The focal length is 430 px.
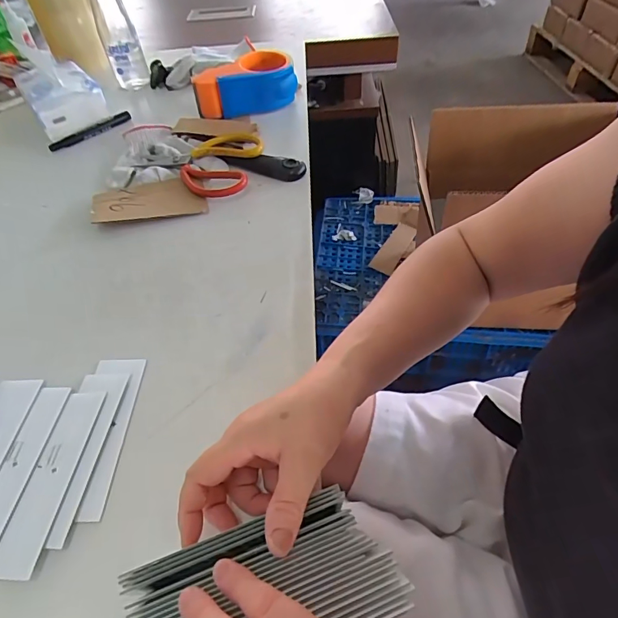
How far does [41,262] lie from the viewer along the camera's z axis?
498mm

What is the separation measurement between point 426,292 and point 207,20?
95.5cm

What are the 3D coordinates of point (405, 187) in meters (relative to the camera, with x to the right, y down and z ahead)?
(0.406, -0.511, 1.816)

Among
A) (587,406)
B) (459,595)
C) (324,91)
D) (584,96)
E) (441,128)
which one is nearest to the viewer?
(587,406)

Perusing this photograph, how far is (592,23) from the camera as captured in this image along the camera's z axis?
2.014 metres

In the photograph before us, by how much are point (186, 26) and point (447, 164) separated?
64.3 cm

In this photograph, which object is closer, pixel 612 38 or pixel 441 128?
pixel 441 128

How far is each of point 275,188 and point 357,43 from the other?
1.591ft

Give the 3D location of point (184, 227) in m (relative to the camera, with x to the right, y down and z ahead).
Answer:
(-0.147, -0.096, 0.509)

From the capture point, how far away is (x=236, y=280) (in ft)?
1.465

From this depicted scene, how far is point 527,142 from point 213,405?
770 millimetres

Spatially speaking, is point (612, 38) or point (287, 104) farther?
point (612, 38)

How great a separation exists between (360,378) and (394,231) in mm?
801

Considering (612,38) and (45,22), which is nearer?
(45,22)

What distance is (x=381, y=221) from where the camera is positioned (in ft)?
3.549

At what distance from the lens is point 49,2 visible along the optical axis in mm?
754

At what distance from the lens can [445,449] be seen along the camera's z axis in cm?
39.4

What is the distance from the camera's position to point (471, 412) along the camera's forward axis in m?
0.415

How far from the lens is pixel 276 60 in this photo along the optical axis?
0.685 metres

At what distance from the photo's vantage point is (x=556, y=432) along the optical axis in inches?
10.81

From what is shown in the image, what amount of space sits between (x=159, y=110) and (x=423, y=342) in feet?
2.146

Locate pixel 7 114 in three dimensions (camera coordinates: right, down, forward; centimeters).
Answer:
(-50.6, -32.7, 72.4)

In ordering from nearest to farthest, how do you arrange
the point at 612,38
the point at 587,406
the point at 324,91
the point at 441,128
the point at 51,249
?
the point at 587,406 < the point at 51,249 < the point at 441,128 < the point at 324,91 < the point at 612,38
